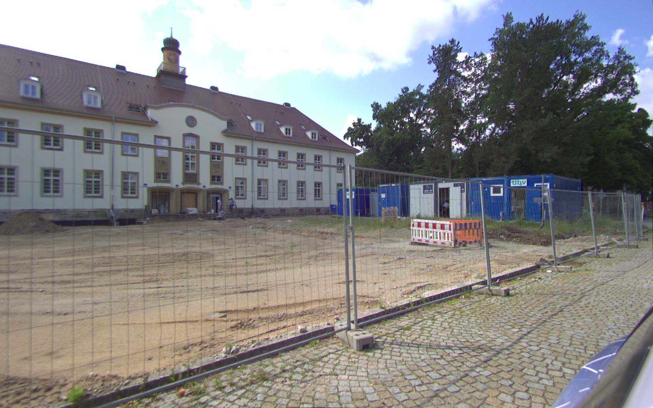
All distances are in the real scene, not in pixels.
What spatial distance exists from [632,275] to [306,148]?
41107mm

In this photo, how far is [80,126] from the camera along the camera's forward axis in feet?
101

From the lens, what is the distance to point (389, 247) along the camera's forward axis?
1417 centimetres

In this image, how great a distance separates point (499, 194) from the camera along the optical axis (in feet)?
69.7

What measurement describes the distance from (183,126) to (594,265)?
3646cm

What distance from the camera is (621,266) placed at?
848 centimetres

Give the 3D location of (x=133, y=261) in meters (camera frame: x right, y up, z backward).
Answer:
(-6.42, -2.01, -11.50)

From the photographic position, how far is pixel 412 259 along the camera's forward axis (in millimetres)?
11592

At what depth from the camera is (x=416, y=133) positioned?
208ft

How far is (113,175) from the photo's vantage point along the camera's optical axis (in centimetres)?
3221

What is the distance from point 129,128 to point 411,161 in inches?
1831

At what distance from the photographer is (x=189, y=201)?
3742 centimetres

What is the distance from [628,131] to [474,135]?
21428 mm

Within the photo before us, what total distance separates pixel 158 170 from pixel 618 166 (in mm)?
56263

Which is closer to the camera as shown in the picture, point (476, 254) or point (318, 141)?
point (476, 254)

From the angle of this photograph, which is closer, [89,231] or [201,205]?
[89,231]

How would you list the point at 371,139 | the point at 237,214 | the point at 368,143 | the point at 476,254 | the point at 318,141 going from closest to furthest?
the point at 476,254, the point at 237,214, the point at 318,141, the point at 371,139, the point at 368,143

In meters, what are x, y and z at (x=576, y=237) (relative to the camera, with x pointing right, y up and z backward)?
(11.60, -1.63, -15.36)

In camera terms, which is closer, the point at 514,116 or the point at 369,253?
the point at 369,253

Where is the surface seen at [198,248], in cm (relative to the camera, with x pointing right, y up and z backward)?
(-543, -204, -1484)

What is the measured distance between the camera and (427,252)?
1263cm

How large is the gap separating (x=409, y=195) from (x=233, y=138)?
23.0m

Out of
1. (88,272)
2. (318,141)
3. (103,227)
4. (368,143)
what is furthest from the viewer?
(368,143)
